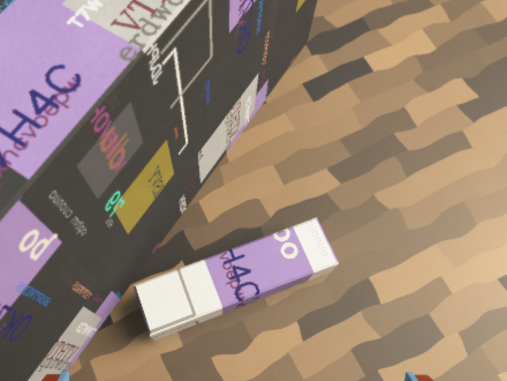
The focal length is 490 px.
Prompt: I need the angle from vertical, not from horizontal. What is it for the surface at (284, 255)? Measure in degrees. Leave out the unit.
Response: 90

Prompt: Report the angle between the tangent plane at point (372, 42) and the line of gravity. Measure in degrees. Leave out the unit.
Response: 90

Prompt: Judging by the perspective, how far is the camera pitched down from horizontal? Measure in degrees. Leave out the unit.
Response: 67

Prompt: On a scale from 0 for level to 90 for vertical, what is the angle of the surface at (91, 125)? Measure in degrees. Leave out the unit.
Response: 89

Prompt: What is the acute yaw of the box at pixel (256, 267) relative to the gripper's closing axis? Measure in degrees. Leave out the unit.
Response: 21

